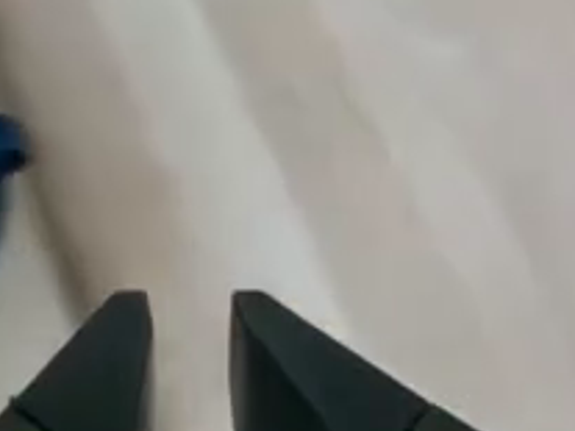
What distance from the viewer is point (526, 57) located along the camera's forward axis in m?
0.380

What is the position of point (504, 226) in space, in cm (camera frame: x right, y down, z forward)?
(8.2, 0.4, 37.8)

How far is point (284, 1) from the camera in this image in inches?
16.00

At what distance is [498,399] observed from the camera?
0.373 m

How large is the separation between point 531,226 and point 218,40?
0.156 m

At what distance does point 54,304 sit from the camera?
37.6 centimetres

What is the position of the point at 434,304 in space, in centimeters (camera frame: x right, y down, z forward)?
(5.7, 3.5, 38.2)

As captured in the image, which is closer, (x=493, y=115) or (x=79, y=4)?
(x=493, y=115)

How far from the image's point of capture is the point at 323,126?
1.307 ft

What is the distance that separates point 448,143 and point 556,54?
53 millimetres

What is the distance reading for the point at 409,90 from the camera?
390mm

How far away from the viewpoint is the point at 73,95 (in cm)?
43.1

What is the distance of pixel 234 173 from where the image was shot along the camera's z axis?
1.336 ft

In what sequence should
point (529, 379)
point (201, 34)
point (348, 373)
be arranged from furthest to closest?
point (201, 34)
point (529, 379)
point (348, 373)

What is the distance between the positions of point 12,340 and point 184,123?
125 mm

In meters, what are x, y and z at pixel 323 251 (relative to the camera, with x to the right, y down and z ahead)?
(0.013, 0.015, 0.394)

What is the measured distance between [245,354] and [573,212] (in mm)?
298

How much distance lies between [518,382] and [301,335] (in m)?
0.295

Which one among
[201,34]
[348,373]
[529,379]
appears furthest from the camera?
[201,34]

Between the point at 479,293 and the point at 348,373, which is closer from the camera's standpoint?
the point at 348,373

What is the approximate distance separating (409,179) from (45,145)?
6.88 inches

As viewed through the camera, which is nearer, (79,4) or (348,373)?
(348,373)

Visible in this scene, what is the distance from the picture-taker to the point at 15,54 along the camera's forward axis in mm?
441
